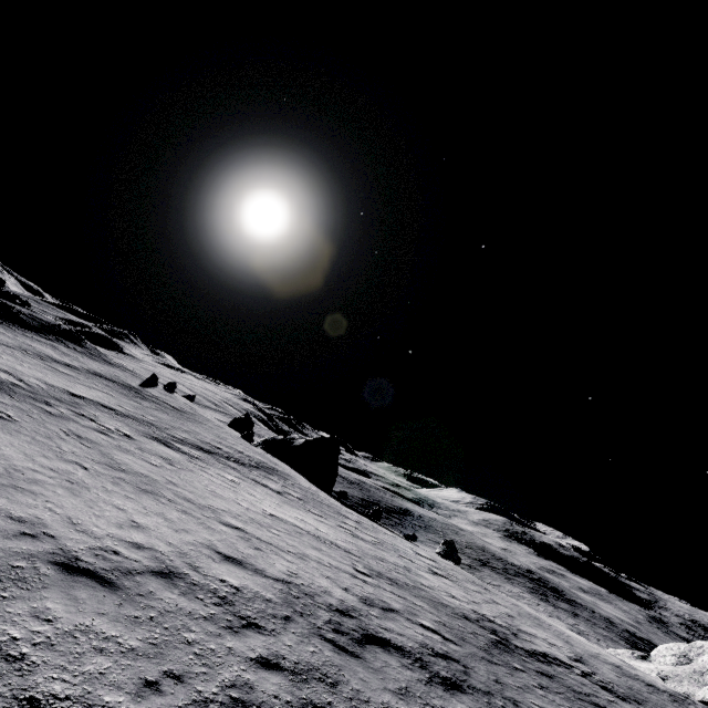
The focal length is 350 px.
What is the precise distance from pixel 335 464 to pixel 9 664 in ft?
142

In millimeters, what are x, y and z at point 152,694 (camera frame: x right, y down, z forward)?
(-2805, 4726, 4918)

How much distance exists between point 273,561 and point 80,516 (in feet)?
18.6

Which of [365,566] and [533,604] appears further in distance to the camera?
[533,604]

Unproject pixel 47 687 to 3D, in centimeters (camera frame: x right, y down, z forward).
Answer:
(-376, 409, 434)

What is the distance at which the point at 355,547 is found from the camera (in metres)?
18.0

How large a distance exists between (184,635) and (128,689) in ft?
5.10

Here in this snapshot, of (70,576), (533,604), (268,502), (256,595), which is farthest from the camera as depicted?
(533,604)

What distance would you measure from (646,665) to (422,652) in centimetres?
3802

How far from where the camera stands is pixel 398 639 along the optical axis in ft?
33.6

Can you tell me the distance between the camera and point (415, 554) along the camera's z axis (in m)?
22.8

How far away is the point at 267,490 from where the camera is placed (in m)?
21.0

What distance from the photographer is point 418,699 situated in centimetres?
782

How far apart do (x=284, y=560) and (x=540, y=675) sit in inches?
401

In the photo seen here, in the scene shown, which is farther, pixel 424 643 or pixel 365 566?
pixel 365 566

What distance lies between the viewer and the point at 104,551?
7.59 meters

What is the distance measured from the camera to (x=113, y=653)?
5258mm

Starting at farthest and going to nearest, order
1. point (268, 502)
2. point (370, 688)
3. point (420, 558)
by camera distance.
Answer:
point (420, 558), point (268, 502), point (370, 688)

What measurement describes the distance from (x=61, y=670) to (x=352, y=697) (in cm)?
506

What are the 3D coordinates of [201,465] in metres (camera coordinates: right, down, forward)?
(-8.37, 6.12, 19.48)

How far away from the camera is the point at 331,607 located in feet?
33.3

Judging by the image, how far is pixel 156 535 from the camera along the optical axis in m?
9.34

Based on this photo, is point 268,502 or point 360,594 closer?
point 360,594
